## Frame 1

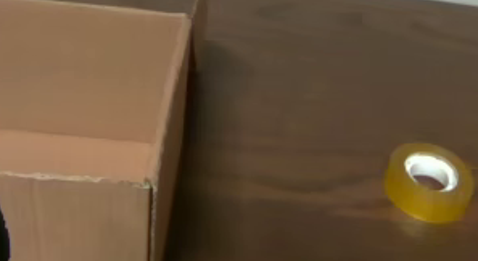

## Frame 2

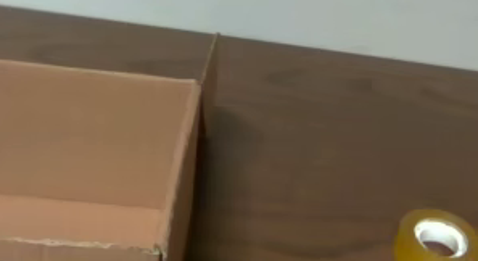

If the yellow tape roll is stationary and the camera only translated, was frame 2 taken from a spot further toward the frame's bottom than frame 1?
no

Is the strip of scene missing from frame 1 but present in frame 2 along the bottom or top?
top

